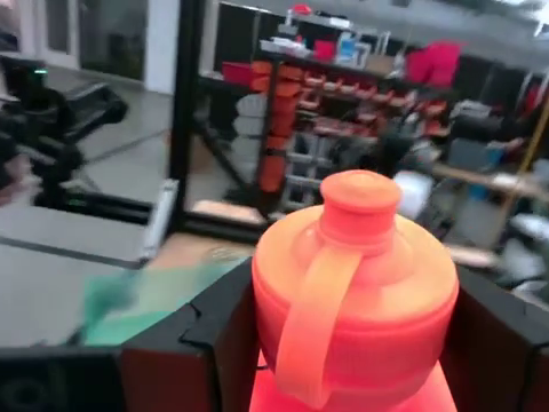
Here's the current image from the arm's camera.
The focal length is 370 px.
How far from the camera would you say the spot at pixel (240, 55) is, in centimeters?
353
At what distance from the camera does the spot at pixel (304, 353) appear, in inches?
3
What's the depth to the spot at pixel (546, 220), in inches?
81
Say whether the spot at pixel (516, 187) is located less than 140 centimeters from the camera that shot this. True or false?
False
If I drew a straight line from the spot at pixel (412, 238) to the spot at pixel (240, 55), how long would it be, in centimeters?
374
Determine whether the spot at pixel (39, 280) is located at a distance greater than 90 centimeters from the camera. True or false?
True
